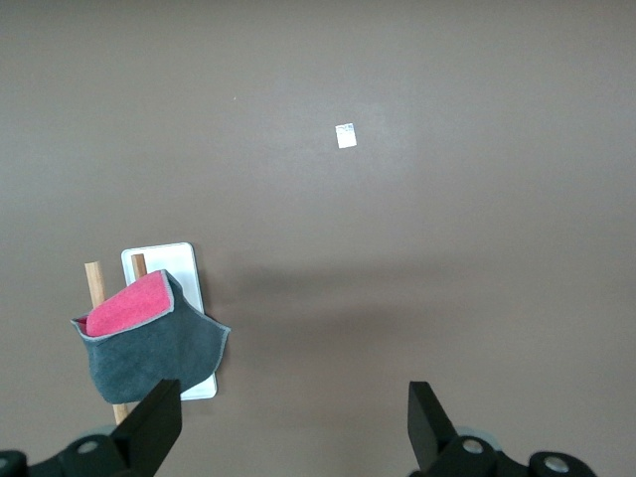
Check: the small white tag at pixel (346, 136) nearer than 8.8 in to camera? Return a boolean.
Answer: false
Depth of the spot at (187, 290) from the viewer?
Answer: 22 in
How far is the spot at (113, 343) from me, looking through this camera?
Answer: 17 in
